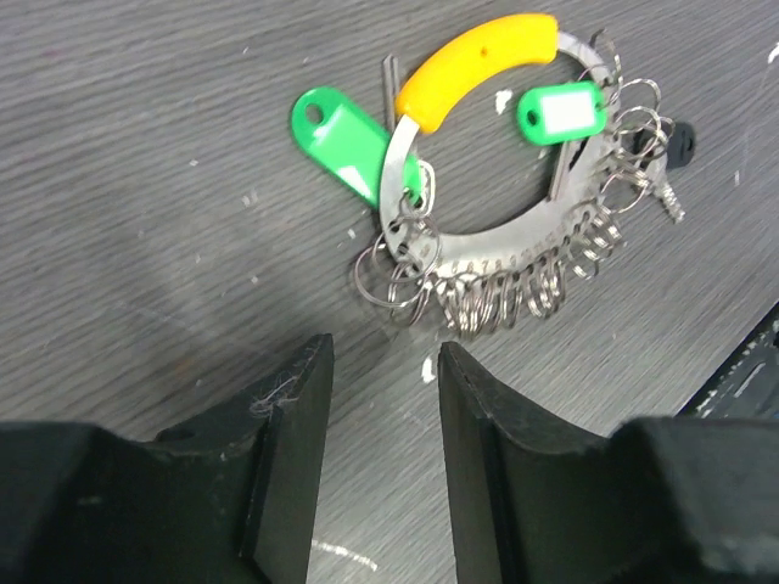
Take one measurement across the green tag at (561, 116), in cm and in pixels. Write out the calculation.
True size ≈ 2.2 cm
Edge pixels: (556, 85), (566, 140)
Size in the image = √((566 - 556)² + (140 - 85)²) = 56 px
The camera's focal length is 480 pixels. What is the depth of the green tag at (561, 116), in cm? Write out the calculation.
Distance from the camera = focal length × true size / size in the image = 480 × 2.2 / 56 = 18.9 cm
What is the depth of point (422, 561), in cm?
17.6
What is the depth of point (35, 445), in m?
0.035
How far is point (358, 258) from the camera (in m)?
0.153
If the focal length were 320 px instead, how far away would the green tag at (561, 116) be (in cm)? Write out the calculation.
Distance from the camera = focal length × true size / size in the image = 320 × 2.2 / 56 = 12.6 cm
